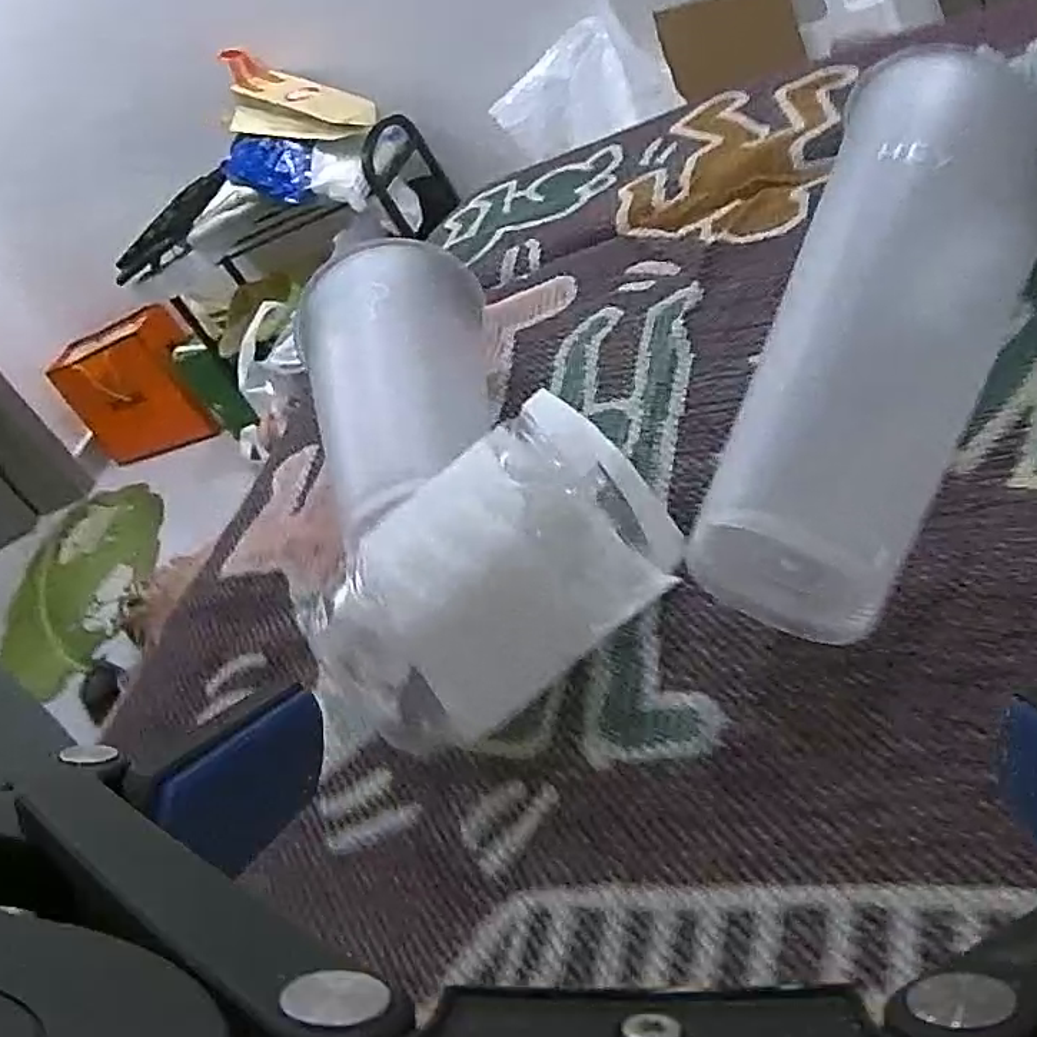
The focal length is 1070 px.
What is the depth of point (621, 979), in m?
0.234
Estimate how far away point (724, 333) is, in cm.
41.2
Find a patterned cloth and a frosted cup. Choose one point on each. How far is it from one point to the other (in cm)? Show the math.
Patterned cloth: pixel (728, 800), depth ≈ 26.2 cm
Frosted cup: pixel (943, 199), depth ≈ 30.0 cm
Offset in the image plane ≈ 17.6 cm
Depth offset = 30.0 - 26.2 = 3.8 cm
Straight-line distance = √(offset in the image plane² + depth offset²) = √(17.6² + 3.8²) = 18.0 cm
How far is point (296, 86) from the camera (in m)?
1.888
